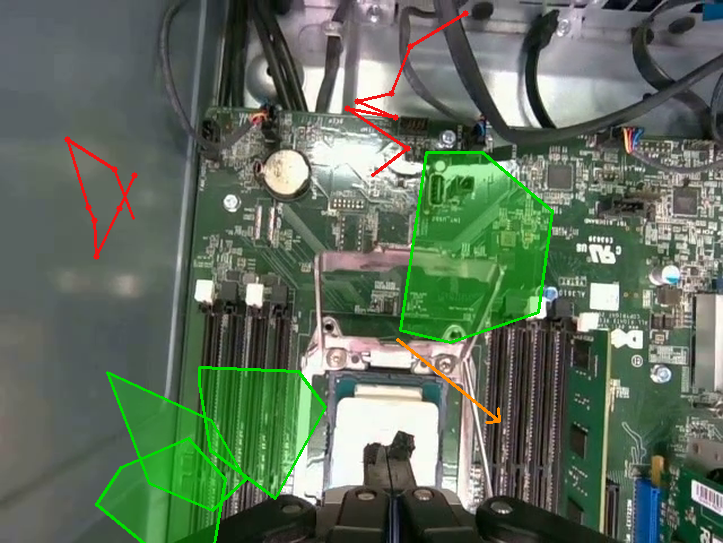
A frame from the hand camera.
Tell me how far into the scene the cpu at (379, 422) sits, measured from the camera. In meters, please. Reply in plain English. The camera is separated from the cpu at (379, 422) by 0.188 meters.
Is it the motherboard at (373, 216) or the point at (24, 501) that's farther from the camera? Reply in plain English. Out of the motherboard at (373, 216) and the point at (24, 501), the one further from the camera is the motherboard at (373, 216).
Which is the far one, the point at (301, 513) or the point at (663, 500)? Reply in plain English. When the point at (301, 513) and the point at (663, 500) are compared by camera distance, the farther is the point at (663, 500).
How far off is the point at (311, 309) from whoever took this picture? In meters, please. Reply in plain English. From the viewpoint of this photo, the point at (311, 309) is 0.199 meters away.
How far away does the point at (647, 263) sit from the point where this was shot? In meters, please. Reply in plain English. From the viewpoint of this photo, the point at (647, 263) is 0.201 meters away.
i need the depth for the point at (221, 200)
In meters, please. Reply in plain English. Relative to the camera, the point at (221, 200) sits at a depth of 0.201 meters.
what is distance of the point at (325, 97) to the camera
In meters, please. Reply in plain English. The z-distance from the camera to the point at (325, 97) is 0.217 meters.
